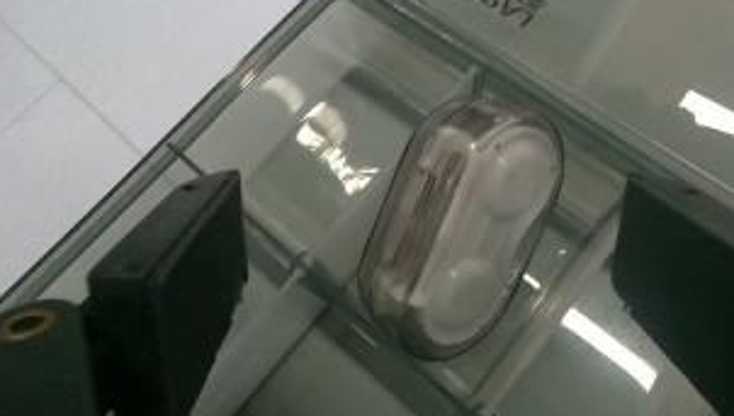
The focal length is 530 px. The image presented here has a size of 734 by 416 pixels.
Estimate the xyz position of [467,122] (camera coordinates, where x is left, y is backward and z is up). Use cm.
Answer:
(-2.2, -11.6, 1.9)

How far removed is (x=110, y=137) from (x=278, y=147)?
6.0cm

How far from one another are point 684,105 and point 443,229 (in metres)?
0.098

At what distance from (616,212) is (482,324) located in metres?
0.055

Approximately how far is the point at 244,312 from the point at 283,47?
88 mm

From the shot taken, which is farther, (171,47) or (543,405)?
(171,47)

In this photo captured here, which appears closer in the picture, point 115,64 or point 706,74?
point 706,74

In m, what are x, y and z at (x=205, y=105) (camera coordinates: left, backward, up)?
(0.053, -0.175, 0.034)

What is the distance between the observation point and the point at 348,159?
16.9cm

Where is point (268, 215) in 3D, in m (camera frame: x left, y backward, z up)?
(0.031, -0.166, -0.002)

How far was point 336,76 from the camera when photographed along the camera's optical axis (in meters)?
0.178

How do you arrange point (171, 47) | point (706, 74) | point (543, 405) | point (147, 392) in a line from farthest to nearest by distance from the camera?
point (171, 47), point (706, 74), point (543, 405), point (147, 392)

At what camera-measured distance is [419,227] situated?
0.115 meters

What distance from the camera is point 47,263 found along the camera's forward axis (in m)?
0.167

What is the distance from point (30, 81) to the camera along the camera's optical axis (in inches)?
7.62

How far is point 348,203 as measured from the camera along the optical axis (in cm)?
16.4

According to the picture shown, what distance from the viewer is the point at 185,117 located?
16.9 cm

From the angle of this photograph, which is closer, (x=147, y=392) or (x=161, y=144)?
(x=147, y=392)

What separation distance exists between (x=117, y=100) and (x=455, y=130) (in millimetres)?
131

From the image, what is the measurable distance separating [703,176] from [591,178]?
31 mm

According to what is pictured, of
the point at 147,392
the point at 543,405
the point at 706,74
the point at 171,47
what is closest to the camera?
the point at 147,392

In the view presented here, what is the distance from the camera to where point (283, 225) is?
0.540 ft

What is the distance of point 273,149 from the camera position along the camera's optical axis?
0.567 ft
